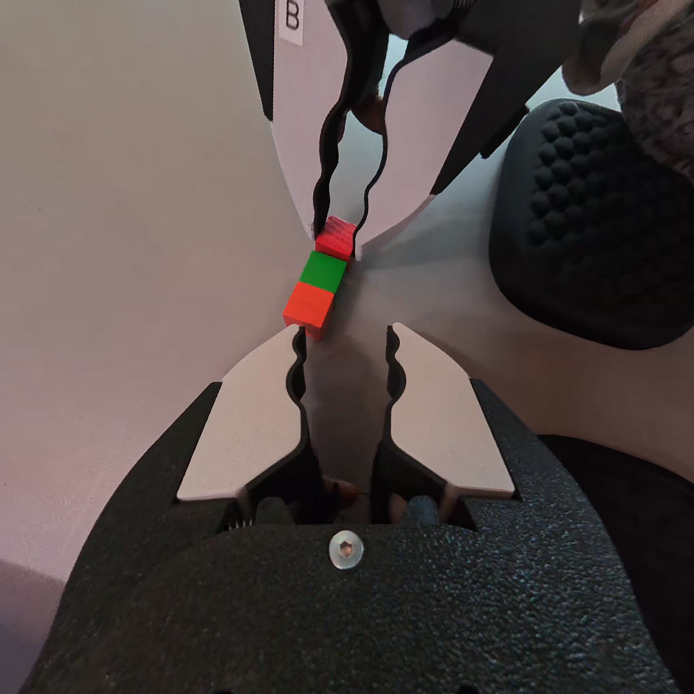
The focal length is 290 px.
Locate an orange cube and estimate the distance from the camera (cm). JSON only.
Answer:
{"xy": [309, 308], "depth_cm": 14.5}

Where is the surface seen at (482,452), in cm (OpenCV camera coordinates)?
(3.2, 2.5, 7.0)

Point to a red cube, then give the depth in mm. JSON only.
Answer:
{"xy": [336, 237], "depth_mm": 157}

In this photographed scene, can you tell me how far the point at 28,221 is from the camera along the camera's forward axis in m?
0.169

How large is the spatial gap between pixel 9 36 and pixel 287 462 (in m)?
0.369

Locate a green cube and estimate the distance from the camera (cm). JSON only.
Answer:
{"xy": [324, 271], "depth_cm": 15.3}

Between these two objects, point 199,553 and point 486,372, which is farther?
point 486,372

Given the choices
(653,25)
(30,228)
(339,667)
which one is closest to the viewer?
(339,667)

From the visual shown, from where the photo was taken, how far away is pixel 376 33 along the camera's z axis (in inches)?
4.15

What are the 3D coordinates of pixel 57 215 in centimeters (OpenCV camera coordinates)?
(-17.0, -7.7, 17.1)

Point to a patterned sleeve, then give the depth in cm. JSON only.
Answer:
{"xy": [657, 94], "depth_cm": 14.6}

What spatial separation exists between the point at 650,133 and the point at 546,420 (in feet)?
0.627

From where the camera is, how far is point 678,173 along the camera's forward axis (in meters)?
0.192

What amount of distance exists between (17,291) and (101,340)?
55 millimetres

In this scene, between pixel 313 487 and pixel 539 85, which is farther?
pixel 313 487

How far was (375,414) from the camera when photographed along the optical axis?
15.2 cm

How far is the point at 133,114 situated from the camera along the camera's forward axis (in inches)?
7.82

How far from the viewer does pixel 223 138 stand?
199mm

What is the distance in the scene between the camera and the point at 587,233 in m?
0.174

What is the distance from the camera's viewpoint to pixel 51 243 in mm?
166

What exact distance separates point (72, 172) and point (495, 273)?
27.0 centimetres

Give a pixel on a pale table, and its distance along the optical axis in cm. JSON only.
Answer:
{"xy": [112, 225], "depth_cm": 17.3}
